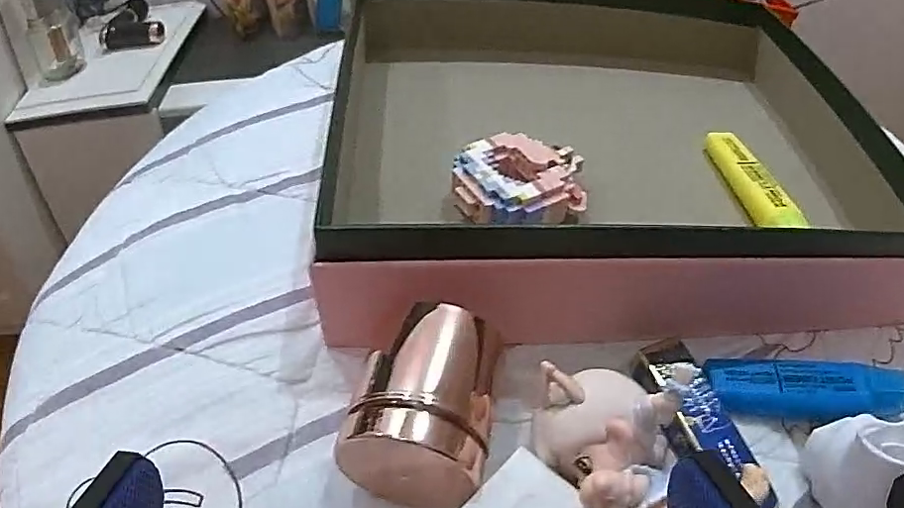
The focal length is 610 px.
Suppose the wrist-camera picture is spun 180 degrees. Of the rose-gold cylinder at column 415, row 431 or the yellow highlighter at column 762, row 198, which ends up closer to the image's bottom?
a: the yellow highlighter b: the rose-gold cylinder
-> a
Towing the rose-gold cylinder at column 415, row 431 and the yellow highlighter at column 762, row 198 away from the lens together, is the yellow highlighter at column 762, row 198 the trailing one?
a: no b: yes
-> a
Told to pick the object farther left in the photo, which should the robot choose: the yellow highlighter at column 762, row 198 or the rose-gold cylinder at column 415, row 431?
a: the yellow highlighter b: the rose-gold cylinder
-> b
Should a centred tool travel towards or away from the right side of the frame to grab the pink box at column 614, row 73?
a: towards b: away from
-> a
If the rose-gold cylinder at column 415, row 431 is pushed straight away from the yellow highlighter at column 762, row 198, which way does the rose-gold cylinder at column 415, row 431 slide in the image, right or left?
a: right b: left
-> b
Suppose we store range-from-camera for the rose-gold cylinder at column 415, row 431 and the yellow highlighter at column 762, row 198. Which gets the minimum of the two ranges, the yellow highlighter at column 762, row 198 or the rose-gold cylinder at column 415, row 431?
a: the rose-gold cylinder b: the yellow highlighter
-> a
